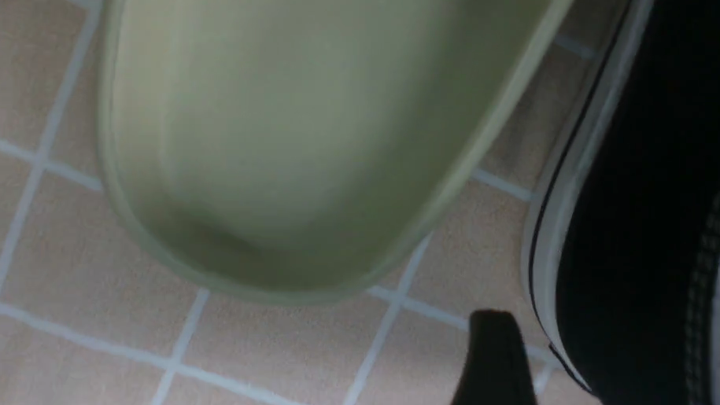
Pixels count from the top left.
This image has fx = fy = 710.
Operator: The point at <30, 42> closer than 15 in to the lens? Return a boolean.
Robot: True
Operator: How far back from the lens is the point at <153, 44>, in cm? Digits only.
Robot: 15.8
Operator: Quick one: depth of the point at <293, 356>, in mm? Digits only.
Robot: 204
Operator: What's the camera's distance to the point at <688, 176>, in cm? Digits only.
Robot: 13.6
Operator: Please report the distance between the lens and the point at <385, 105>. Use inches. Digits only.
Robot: 6.8
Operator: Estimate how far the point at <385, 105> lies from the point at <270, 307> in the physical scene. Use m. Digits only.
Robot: 0.067
